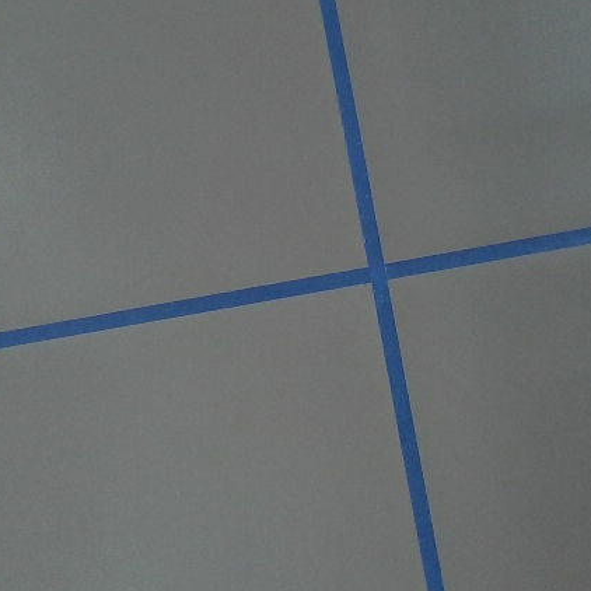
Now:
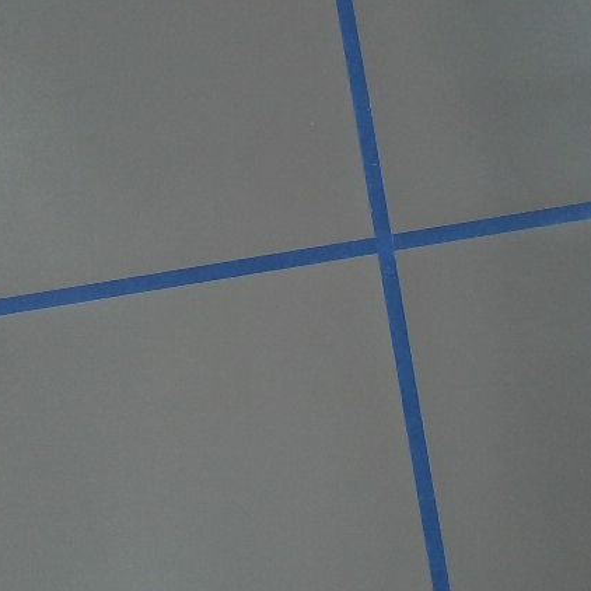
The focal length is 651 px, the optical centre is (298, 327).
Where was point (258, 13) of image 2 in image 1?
[251, 51]
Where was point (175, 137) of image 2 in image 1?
[173, 173]
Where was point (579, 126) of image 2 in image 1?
[566, 156]
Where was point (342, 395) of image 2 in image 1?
[338, 422]
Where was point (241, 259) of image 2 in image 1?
[238, 290]
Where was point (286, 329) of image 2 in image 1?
[282, 358]
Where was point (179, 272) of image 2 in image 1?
[178, 303]
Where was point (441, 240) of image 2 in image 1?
[433, 268]
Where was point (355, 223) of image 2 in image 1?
[348, 254]
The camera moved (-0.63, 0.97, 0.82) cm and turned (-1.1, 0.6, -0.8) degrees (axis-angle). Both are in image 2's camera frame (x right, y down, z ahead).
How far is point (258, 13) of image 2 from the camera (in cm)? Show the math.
Match in image 1: (251, 51)
Lens distortion: small
With the camera's turn undone = (251, 51) rotated by (1.1, -0.6, 0.8) degrees = (248, 35)
Shift in y = 35 - 13 = 22 px
Pixels from centre = 35 - 327 = -292 px
Depth = (focal length · move down - pixels from centre · move ahead) / shift = (651 · 0.97 - (-292) · 0.82) / 22 = (631.47 - (-239.44)) / 22 = 870.91 / 22 = 39.6 cm
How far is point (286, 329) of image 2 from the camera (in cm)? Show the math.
Match in image 1: (282, 358)
Lens distortion: small
With the camera's turn undone = (282, 358) rotated by (1.1, -0.6, 0.8) degrees = (275, 345)
Shift in y = 345 - 329 = 16 px
Pixels from centre = 345 - 327 = 18 px
Depth = (focal length · move down - pixels from centre · move ahead) / shift = (651 · 0.97 - 18 · 0.82) / 16 = (631.47 - 14.76) / 16 = 616.71 / 16 = 38.5 cm
